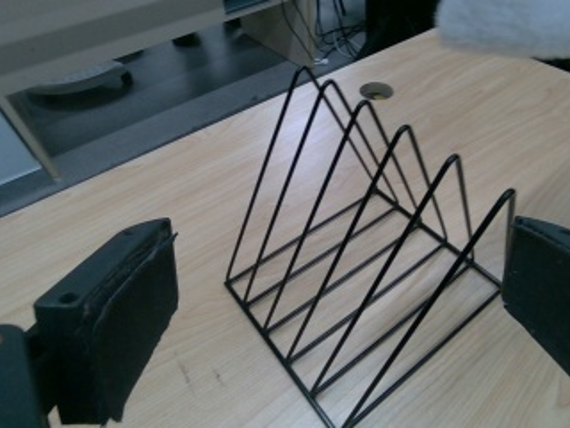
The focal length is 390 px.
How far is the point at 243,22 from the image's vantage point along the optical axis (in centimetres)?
204.0

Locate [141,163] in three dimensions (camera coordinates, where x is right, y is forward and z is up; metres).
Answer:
(-0.176, 0.483, 0.063)

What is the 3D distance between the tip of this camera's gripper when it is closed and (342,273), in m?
0.249

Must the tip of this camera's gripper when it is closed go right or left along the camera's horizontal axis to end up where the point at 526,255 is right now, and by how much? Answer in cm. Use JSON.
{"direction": "right", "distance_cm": 4.0}

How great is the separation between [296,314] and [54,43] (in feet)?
4.116

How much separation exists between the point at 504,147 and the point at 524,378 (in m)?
0.282

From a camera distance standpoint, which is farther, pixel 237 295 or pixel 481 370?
pixel 237 295

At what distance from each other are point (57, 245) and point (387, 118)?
416mm

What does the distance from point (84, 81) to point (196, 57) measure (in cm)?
54.0

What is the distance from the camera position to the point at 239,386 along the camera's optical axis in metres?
0.294

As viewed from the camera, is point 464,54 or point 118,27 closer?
point 464,54

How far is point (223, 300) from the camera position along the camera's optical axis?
13.57 inches

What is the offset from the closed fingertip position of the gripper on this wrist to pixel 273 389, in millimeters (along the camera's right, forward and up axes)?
(-22, 177, -125)

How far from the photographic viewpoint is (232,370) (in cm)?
30.3

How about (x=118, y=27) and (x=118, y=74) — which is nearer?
(x=118, y=27)

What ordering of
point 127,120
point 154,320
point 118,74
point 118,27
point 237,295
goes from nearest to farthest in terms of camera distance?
point 154,320, point 237,295, point 118,27, point 127,120, point 118,74

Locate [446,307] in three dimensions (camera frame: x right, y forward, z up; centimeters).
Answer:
(13.7, 32.3, -8.0)

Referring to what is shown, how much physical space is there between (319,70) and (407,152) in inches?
55.29

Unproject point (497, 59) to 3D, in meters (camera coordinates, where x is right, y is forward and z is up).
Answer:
(0.334, 0.592, 0.242)

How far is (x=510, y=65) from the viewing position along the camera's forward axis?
57.9 cm

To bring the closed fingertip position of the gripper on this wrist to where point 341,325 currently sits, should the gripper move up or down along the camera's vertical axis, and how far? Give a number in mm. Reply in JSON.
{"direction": "down", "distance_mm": 84}

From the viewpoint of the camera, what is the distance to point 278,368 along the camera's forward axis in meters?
0.301

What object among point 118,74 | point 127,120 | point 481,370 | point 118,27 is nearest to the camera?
point 481,370

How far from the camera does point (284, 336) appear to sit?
1.042 feet

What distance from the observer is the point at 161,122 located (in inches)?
62.32

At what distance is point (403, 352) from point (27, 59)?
133.4 cm

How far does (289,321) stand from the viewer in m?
0.326
